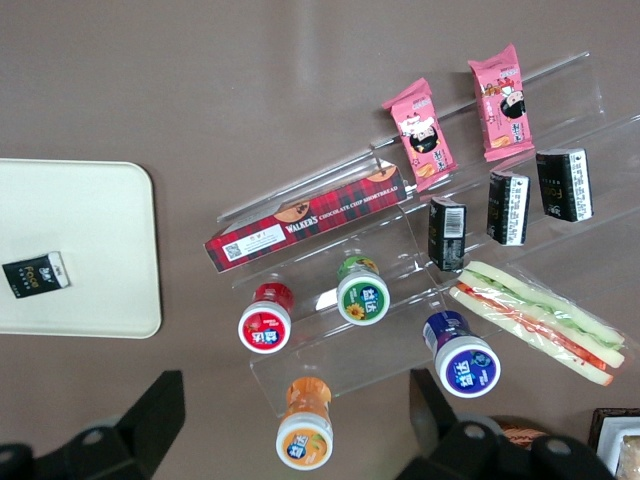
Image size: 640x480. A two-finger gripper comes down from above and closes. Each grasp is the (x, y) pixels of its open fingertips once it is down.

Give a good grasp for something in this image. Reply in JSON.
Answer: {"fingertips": [[236, 307], [299, 329]]}

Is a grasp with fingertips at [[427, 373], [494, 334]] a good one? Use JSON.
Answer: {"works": true}

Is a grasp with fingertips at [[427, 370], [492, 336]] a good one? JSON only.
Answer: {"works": true}

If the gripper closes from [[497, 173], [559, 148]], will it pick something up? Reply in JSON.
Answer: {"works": false, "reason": "finger_hits_object"}

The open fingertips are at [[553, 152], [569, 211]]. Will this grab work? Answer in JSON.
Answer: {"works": false, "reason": "finger_hits_object"}

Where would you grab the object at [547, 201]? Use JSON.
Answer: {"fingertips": [[529, 172], [595, 198]]}

